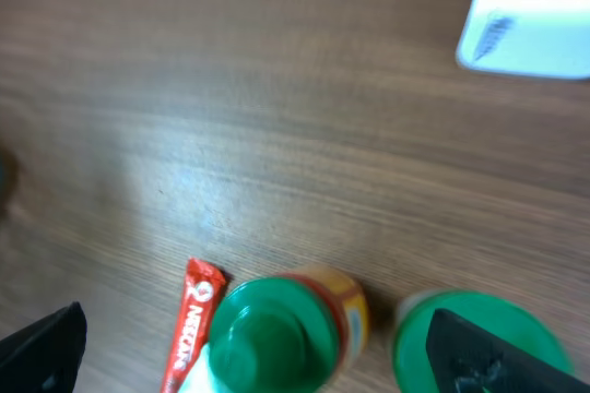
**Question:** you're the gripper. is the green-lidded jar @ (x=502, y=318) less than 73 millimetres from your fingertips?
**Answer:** no

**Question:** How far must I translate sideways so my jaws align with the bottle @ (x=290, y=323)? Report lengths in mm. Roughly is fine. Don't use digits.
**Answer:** right: twelve millimetres

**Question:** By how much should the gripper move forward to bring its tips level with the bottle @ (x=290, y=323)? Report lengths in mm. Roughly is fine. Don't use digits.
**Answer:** twenty-six millimetres

